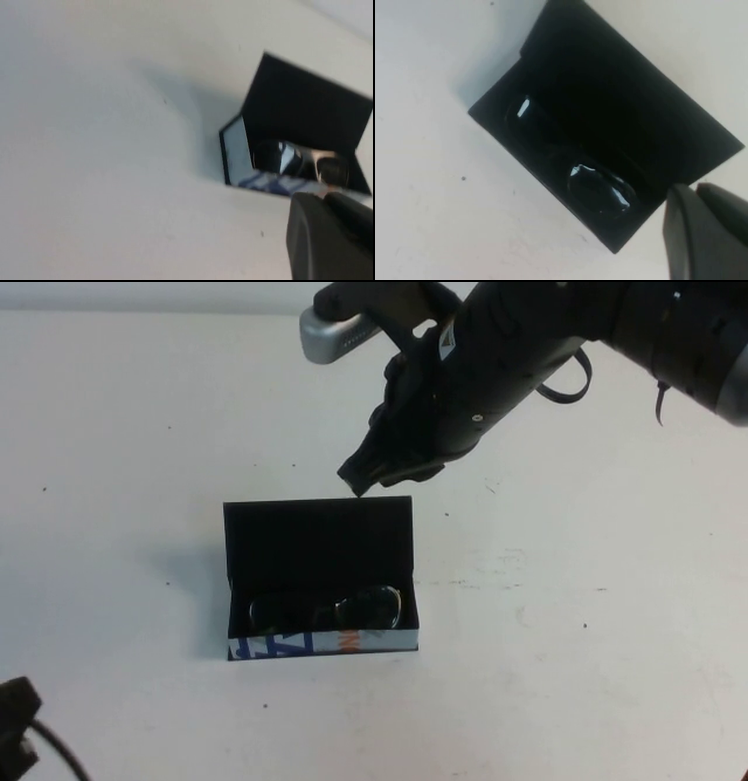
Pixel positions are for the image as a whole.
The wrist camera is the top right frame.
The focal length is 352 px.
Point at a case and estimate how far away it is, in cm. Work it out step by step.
Location: (677, 122)
Edges: (545, 186), (653, 65)
Size in the image = sqrt((653 - 545)^2 + (186 - 65)^2) = 162 px
Actual size: about 12.6 cm
Depth = focal length * actual size / size in the image = 352 * 12.6 / 162 = 27.4 cm
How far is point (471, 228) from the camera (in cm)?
31.8
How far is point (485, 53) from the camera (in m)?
0.334
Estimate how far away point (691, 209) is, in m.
0.092
